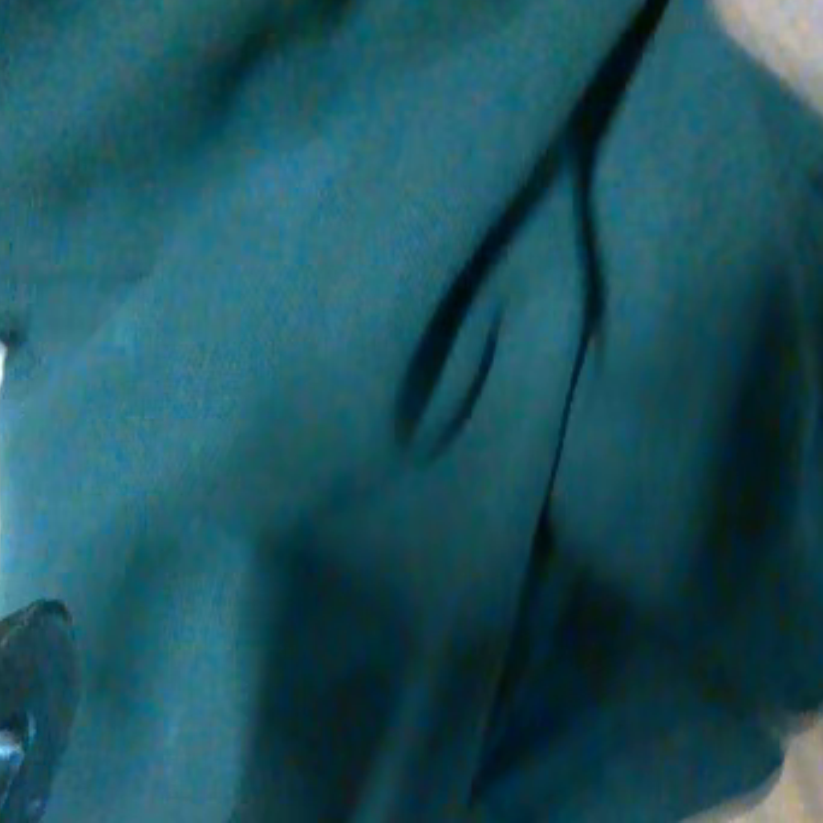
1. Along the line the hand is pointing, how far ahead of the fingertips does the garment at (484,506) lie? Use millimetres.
Looks like 45 mm.
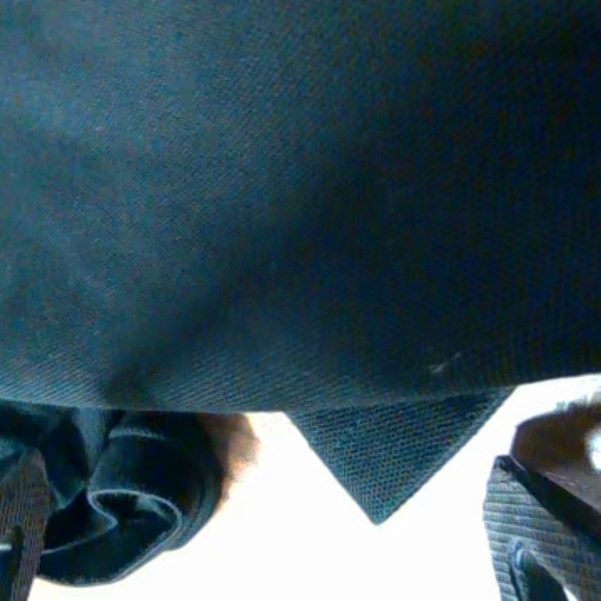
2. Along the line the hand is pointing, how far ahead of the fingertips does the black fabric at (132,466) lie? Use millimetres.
Looks like 33 mm.
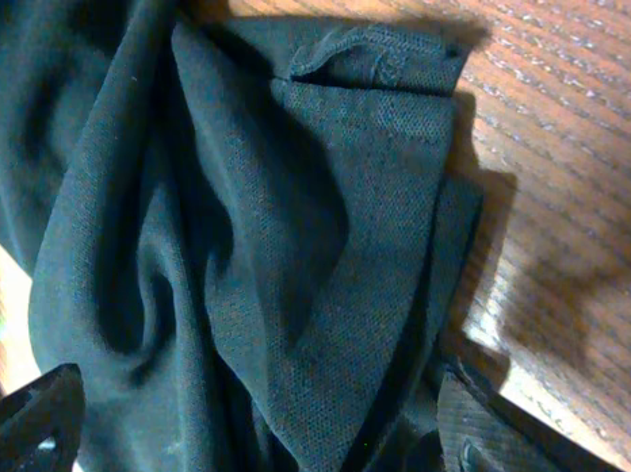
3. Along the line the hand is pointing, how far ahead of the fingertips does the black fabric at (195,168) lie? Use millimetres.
Looks like 71 mm.
